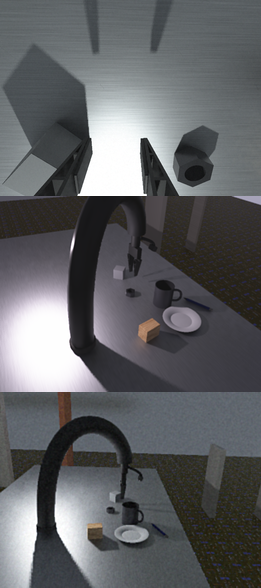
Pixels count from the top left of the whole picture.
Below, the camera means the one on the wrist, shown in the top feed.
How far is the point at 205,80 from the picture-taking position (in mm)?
158

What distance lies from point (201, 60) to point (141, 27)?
6.6 centimetres

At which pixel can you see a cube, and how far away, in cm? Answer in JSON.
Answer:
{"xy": [42, 160], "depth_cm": 13.1}

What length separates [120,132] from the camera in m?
0.18

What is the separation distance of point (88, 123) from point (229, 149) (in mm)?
171

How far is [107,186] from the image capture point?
0.696ft

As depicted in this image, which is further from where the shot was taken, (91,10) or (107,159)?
(107,159)

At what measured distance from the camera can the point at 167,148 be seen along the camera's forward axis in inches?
7.50

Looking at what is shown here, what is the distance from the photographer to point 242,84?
161 millimetres

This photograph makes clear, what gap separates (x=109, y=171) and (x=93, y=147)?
4.2 centimetres

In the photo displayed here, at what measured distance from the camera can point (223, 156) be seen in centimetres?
19.8

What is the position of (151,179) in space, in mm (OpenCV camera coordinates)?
(12, 44, 85)

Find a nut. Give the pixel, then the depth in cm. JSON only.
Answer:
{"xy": [193, 172], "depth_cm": 19.5}

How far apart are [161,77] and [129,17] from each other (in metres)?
0.06

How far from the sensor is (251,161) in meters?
0.20

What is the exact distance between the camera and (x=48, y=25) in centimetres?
13.6

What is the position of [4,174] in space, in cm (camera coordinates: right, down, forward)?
(-15.8, 9.6, 19.9)

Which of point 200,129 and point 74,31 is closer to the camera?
point 74,31

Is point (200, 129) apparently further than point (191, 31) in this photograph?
Yes
